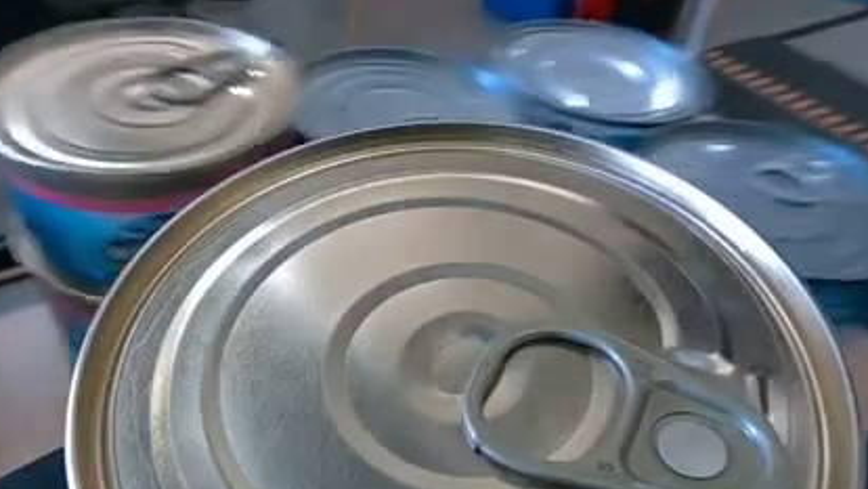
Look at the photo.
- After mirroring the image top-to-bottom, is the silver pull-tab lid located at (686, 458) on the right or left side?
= right
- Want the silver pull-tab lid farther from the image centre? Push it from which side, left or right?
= left
